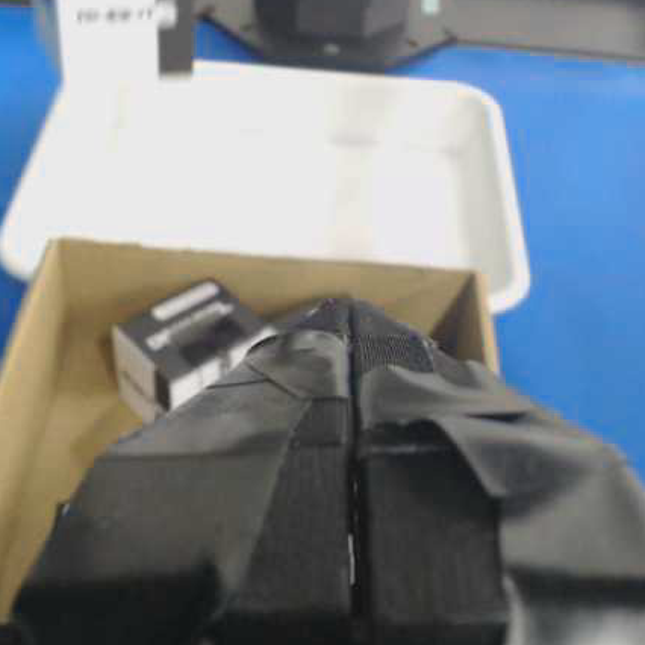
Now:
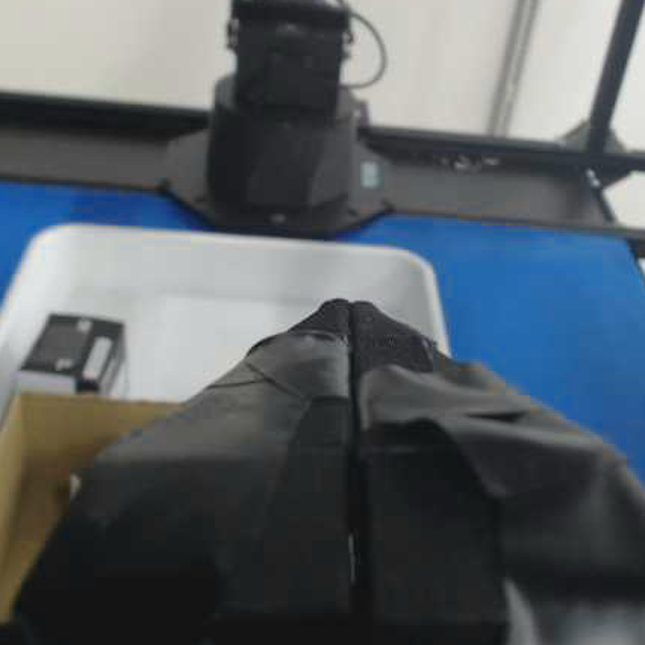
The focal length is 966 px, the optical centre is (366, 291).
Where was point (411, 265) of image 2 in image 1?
[474, 105]
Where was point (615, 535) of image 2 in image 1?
on the gripper
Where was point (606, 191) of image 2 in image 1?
out of view
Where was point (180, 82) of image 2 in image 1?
out of view
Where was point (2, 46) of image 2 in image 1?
out of view
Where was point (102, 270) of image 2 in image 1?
[142, 105]
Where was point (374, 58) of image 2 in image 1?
out of view
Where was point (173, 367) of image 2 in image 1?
[220, 211]
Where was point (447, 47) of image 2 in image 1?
out of view
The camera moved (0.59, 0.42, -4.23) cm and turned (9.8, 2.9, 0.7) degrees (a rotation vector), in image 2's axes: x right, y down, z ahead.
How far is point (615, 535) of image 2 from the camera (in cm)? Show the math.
Match in image 1: it moves with the camera, so can't triangulate
Estimated depth ~ 6.1 cm
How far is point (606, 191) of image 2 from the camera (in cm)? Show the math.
Match in image 1: out of view, so can't triangulate
Estimated depth ~ 93.4 cm
